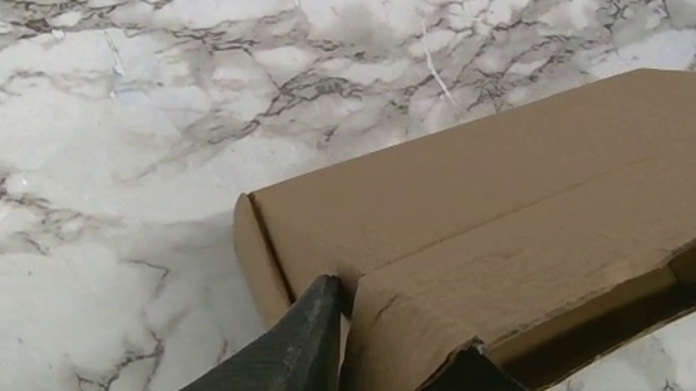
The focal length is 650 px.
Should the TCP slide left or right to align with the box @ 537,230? It's right for the box @ 537,230.
